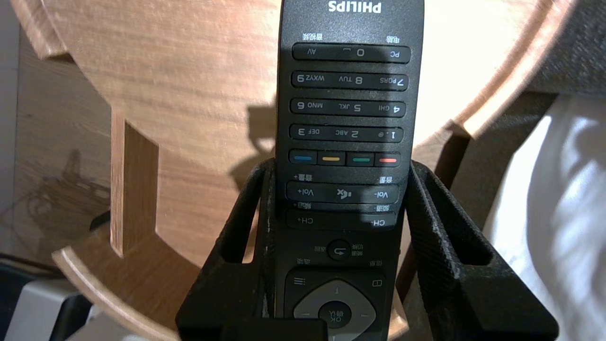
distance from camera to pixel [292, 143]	9.0 cm.
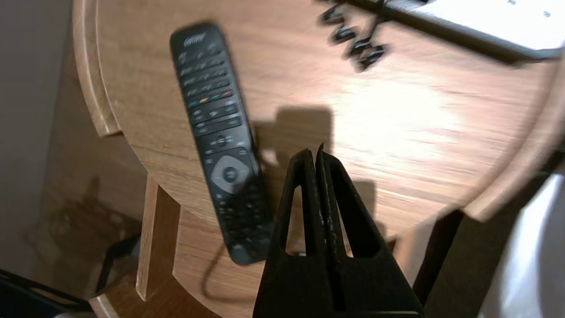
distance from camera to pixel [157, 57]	26.3 cm.
